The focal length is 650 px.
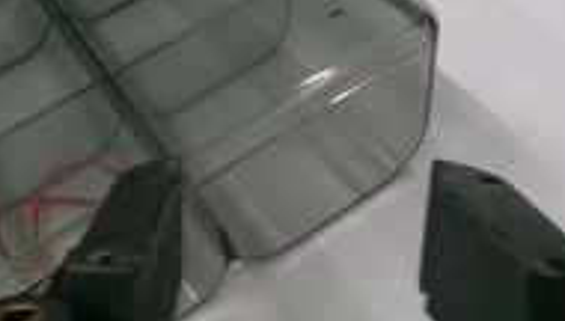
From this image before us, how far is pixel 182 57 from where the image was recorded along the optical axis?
0.19m

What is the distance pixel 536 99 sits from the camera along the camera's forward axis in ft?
0.61

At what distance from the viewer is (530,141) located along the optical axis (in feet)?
0.59

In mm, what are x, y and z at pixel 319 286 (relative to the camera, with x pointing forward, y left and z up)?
(160, -9, -31)

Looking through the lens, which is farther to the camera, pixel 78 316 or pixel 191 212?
pixel 191 212

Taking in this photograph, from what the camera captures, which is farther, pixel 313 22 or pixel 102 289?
pixel 313 22

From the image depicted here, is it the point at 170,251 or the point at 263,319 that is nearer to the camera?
the point at 170,251

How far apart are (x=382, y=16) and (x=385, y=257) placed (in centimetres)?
5.9

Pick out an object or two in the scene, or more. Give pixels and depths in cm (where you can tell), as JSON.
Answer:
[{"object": "box", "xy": [102, 28], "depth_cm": 23.0}, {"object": "red rubber band", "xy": [49, 212]}]

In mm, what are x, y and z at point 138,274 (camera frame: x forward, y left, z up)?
(70, 16, -13)

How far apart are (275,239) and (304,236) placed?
12 mm

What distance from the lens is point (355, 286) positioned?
16.0cm

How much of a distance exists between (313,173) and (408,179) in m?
0.04

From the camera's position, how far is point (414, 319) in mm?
153

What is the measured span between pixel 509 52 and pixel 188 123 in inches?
3.92

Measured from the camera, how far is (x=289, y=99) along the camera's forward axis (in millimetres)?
135

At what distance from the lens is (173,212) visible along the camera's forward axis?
0.287 feet

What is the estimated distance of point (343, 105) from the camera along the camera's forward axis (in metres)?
0.14
